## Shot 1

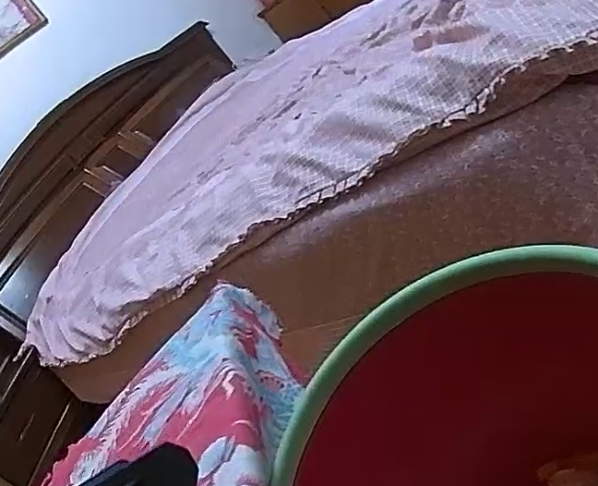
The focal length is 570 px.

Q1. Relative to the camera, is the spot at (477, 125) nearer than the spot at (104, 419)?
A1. No

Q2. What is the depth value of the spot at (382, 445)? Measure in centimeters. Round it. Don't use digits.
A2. Thirty-two centimetres

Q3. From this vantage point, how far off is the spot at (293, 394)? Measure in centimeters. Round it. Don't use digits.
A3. Forty centimetres

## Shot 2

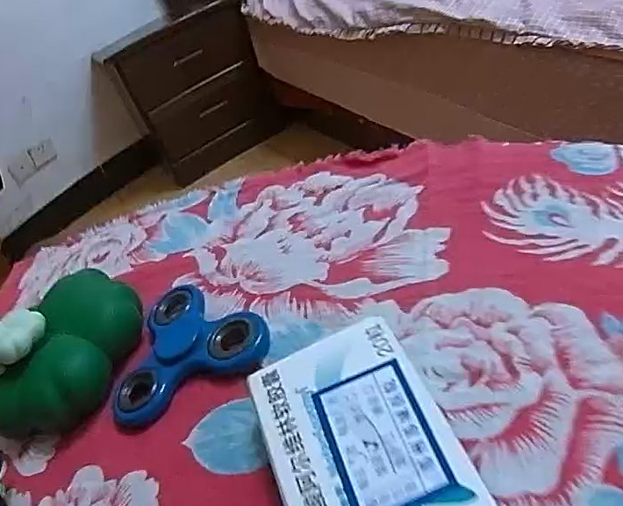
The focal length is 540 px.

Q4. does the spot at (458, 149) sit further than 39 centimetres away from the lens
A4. No

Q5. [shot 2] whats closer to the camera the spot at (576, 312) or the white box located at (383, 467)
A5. The white box located at (383, 467)

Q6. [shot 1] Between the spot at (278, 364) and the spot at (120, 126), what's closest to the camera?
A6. The spot at (278, 364)

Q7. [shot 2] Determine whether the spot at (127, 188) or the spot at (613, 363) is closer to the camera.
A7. The spot at (613, 363)

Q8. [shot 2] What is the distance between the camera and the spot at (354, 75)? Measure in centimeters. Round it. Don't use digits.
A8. One hundred twenty centimetres

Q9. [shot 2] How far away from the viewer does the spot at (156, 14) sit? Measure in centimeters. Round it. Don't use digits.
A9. One hundred seventy-five centimetres

